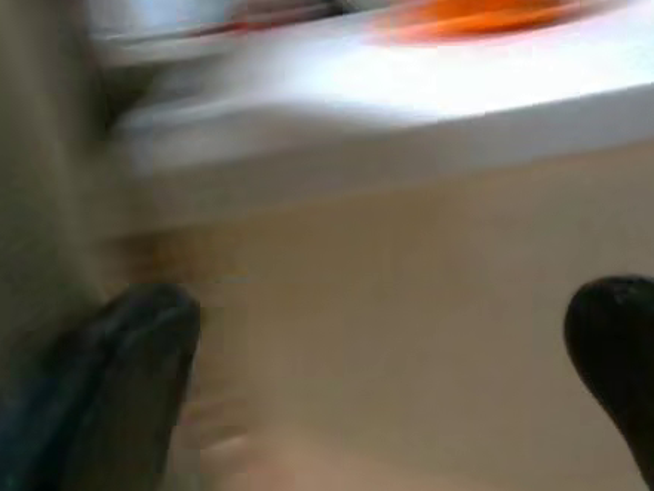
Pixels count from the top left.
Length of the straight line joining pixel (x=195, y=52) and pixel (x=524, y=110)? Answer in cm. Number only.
60.1
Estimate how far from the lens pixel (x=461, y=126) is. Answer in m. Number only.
0.337
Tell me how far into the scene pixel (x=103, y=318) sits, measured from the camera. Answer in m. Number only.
0.079
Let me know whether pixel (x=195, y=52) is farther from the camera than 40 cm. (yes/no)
Yes
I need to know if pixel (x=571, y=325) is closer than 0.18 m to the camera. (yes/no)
Yes
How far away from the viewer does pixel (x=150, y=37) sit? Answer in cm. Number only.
85.2
